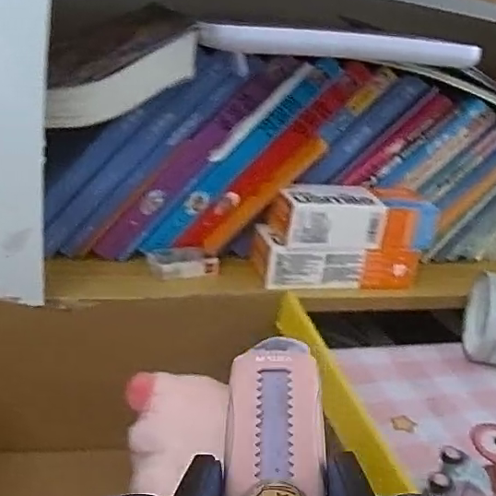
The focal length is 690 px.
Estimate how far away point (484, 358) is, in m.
0.60
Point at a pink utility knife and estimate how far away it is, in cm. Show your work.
Location: (275, 470)
Edges: (226, 469), (324, 469)
Size in the image = 324 - 226 = 98 px
Actual size ≈ 1.8 cm
Distance = focal length × actual size / size in the image = 690 × 1.8 / 98 = 12.7 cm
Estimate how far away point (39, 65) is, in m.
0.41
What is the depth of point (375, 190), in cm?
62.1
